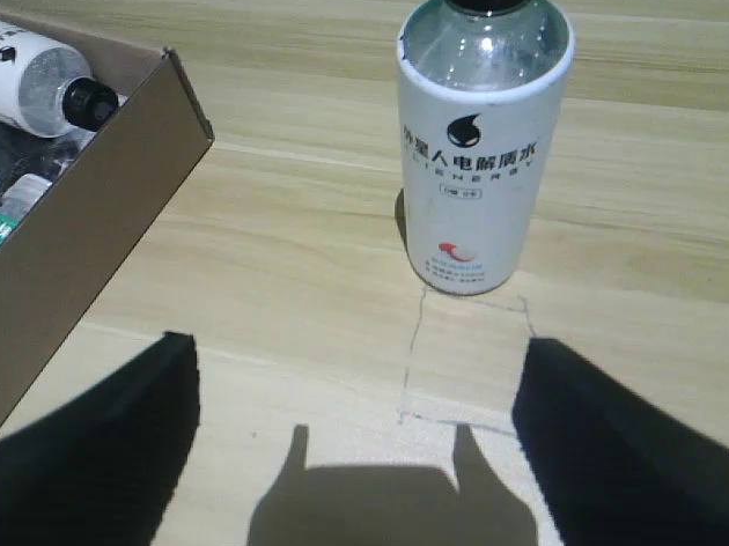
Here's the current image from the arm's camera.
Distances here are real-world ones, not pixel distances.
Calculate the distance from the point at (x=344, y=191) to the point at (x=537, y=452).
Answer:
about 274 mm
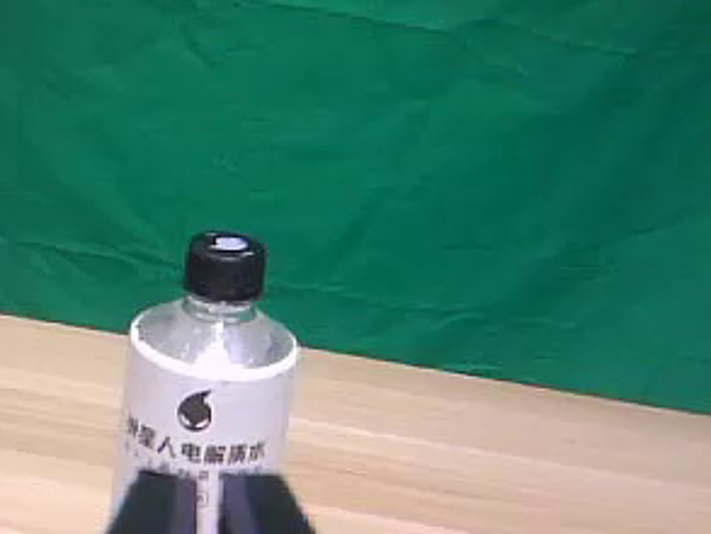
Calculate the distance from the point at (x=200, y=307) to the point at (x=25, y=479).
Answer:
about 226 mm
